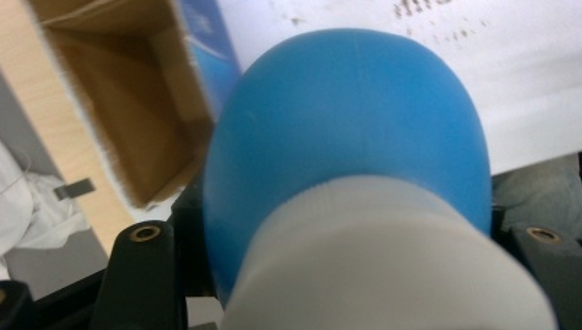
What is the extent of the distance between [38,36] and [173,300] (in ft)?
1.578

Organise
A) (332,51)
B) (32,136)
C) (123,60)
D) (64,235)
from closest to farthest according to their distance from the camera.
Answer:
(332,51) → (123,60) → (32,136) → (64,235)

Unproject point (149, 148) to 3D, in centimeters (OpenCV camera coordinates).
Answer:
(-14.1, -1.7, 31.3)

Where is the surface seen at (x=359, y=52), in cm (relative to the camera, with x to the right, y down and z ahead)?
(1.8, -2.9, 8.2)

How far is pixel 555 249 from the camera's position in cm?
7.4

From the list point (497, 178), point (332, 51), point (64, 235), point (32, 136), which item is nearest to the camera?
point (332, 51)

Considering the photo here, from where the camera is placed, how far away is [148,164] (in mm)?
301

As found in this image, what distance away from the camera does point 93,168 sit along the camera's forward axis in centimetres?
44.9

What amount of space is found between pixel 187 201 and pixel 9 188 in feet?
4.629

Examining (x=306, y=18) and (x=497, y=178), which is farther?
(x=497, y=178)

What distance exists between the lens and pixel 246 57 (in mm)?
374

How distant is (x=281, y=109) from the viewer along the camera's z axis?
0.078 metres

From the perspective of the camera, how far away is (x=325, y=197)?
0.216 ft

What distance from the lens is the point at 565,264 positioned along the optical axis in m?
0.070

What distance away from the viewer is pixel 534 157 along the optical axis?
0.398m

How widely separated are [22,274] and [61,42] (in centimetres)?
153.1

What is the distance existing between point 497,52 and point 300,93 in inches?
15.29

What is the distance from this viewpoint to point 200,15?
0.267 m

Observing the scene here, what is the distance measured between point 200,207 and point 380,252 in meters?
0.056

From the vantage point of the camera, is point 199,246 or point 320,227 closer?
point 320,227

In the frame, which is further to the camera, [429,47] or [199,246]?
[429,47]

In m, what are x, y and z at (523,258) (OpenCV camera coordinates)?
(0.054, 0.022, 0.072)

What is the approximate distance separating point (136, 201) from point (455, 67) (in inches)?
14.66
